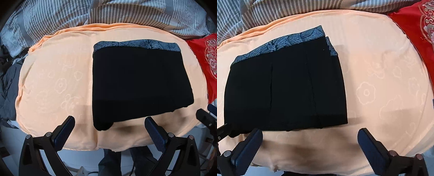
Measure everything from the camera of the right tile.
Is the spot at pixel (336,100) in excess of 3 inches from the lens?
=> yep
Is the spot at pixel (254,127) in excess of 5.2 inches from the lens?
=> yep
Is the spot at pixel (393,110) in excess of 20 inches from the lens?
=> nope
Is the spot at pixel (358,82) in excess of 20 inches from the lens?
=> nope
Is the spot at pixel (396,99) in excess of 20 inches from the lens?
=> nope
